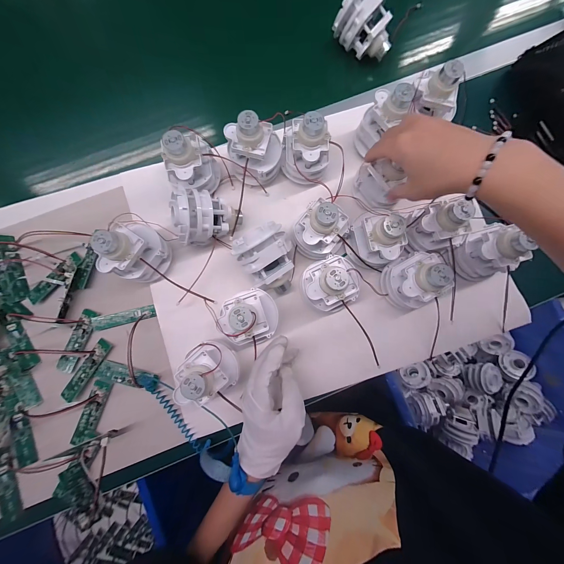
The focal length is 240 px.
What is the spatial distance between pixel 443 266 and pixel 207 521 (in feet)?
1.332

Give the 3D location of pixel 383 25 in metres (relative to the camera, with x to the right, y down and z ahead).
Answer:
(0.142, -0.359, 0.337)

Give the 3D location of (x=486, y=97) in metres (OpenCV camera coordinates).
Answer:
(0.314, -0.283, 0.370)

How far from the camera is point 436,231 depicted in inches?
11.16

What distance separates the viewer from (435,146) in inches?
8.05

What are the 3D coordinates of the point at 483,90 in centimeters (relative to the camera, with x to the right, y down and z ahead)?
(31.1, -29.6, 37.2)

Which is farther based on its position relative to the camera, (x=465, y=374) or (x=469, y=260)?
(x=465, y=374)

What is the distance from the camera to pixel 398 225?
0.258 meters

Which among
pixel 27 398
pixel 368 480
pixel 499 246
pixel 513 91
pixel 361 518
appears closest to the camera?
pixel 361 518

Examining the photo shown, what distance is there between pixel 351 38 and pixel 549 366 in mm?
800

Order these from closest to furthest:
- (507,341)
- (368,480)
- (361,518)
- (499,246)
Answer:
(361,518), (368,480), (499,246), (507,341)

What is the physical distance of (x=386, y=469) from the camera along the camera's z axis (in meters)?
0.243

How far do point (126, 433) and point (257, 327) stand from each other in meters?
0.229

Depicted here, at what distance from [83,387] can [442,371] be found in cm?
77.3

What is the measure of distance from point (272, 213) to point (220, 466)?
1.071ft

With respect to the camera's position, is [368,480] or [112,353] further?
[112,353]

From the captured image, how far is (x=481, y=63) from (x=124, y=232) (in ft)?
2.101

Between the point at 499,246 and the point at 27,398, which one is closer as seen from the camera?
the point at 499,246

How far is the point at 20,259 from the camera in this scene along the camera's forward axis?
1.073 feet

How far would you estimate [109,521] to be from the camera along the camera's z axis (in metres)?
0.635

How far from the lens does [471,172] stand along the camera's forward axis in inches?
7.36

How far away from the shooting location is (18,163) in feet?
3.597

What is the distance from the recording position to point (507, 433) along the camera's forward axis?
58.5cm
